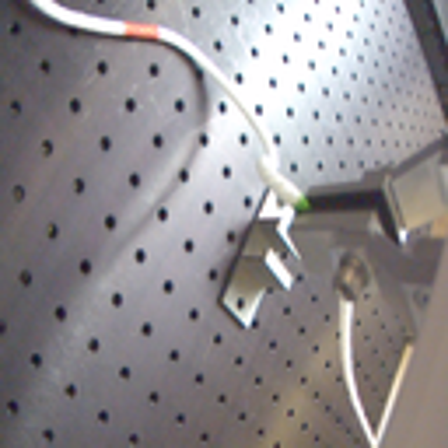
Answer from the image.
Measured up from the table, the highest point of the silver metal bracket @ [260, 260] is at 2.9 centimetres.
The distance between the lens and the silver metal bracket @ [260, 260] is 24.5 centimetres.
